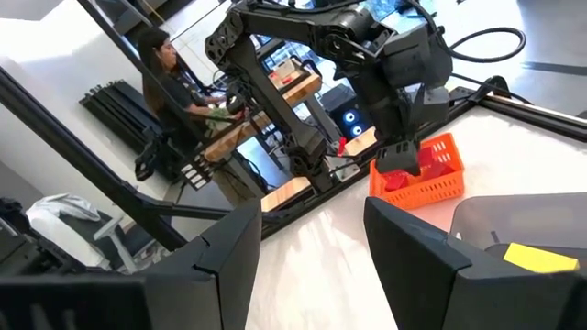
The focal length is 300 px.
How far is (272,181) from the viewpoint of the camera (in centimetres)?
226.2

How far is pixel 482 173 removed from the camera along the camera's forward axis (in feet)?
1.589

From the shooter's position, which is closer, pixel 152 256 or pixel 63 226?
pixel 63 226

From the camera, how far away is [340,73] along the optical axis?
42.0cm

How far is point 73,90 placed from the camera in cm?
378.0

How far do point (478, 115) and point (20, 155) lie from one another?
13.536 ft

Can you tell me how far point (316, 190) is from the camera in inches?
27.10

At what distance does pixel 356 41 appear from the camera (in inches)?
14.88

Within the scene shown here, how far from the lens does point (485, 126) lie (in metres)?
0.568

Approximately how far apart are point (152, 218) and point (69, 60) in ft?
14.400

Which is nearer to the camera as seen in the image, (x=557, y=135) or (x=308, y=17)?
(x=308, y=17)

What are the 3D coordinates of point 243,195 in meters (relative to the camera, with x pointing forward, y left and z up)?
(2.061, 0.329, -0.221)

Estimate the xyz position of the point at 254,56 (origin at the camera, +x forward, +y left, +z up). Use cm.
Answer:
(54.6, 6.7, 19.8)

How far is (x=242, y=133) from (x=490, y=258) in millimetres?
1682

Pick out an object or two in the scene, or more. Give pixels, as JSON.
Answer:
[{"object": "person", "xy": [174, 73]}]

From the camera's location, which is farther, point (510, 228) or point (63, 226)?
point (63, 226)

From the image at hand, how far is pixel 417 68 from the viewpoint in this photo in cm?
35.5

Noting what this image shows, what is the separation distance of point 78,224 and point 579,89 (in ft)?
10.771
